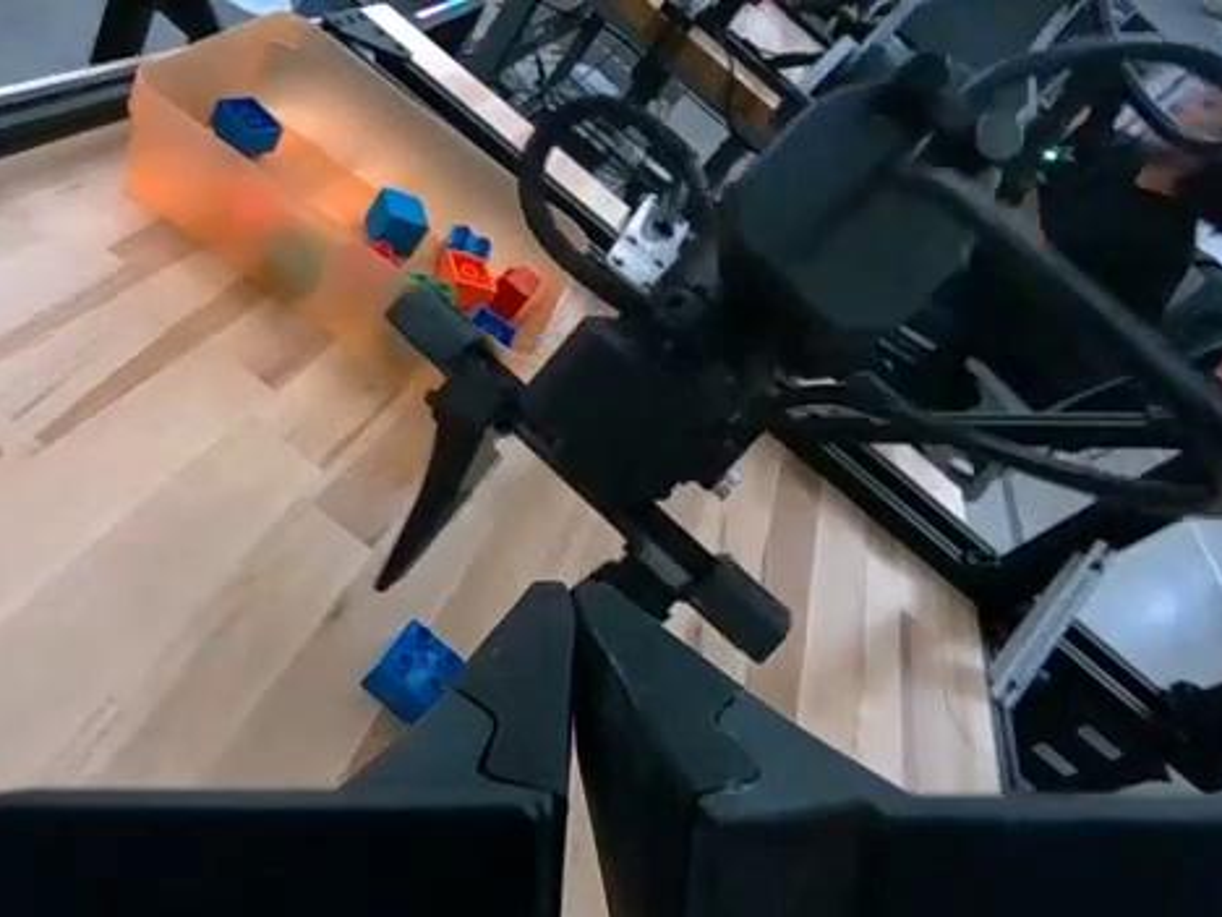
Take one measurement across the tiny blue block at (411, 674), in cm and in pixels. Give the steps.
Actual span ≈ 3.4 cm
Endpoints: (386, 704), (440, 643)
Span in pixels = √((440 - 386)² + (704 - 643)²) = 81 px
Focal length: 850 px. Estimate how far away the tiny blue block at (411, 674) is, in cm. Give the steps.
Depth = focal length × actual span / span in pixels = 850 × 3.4 / 81 = 35.7 cm
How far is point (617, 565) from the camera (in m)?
0.306
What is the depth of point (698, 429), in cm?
27.0
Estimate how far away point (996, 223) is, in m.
0.221
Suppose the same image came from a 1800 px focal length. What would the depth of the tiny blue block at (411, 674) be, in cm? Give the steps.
Depth = focal length × actual span / span in pixels = 1800 × 3.4 / 81 = 75.6 cm
